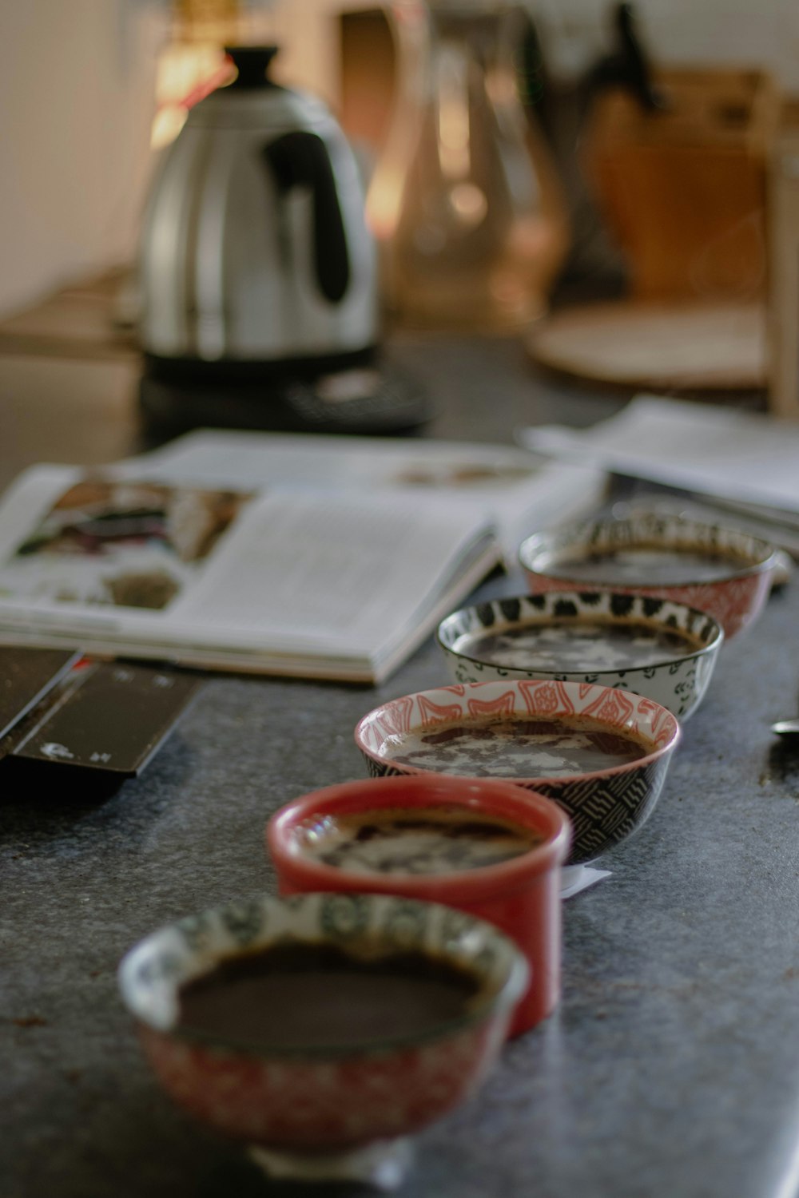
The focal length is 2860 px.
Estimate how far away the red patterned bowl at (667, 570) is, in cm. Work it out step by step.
Opposite edges: (529, 537), (768, 598)
Real size ≈ 11.5 cm
Size in pixels = √((768 - 529)² + (598 - 537)²) = 247 px
Depth = focal length · real size / size in pixels = 2860 · 11.5 / 247 = 133.2 cm
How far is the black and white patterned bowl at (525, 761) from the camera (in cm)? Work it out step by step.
Opposite edges: (378, 708), (642, 826)
Real size ≈ 11.4 cm
Size in pixels = √((642 - 378)² + (826 - 708)²) = 289 px
Depth = focal length · real size / size in pixels = 2860 · 11.4 / 289 = 112.8 cm
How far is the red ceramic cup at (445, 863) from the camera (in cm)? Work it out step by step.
Opposite edges: (271, 819), (559, 999)
Real size ≈ 12.2 cm
Size in pixels = √((559 - 271)² + (999 - 819)²) = 340 px
Depth = focal length · real size / size in pixels = 2860 · 12.2 / 340 = 102.6 cm
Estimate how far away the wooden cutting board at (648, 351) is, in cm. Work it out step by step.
Opposite edges: (528, 345), (768, 348)
Real size ≈ 17.5 cm
Size in pixels = √((768 - 528)² + (348 - 345)²) = 240 px
Depth = focal length · real size / size in pixels = 2860 · 17.5 / 240 = 208.5 cm
